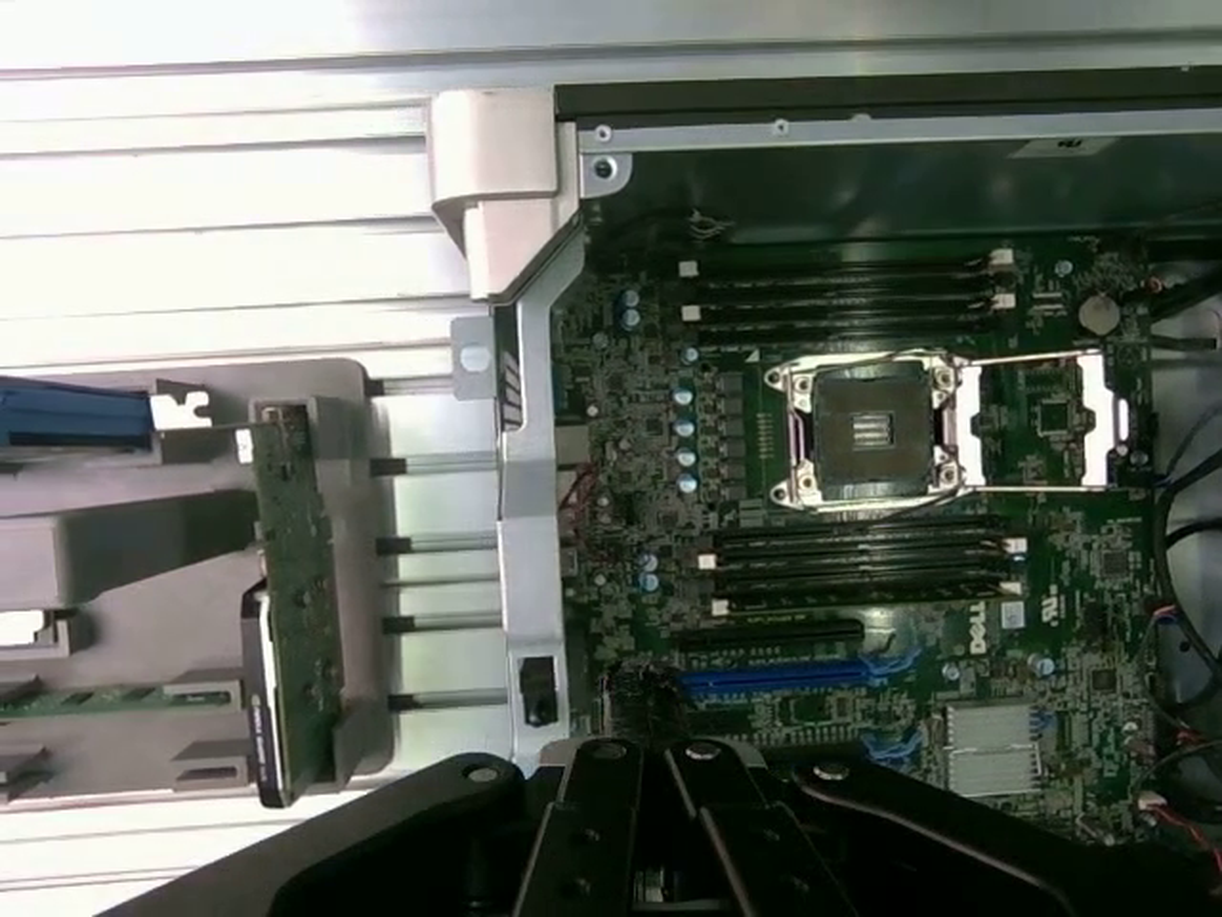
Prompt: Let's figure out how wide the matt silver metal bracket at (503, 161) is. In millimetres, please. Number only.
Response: 41

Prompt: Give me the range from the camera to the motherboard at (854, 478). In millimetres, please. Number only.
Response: 361

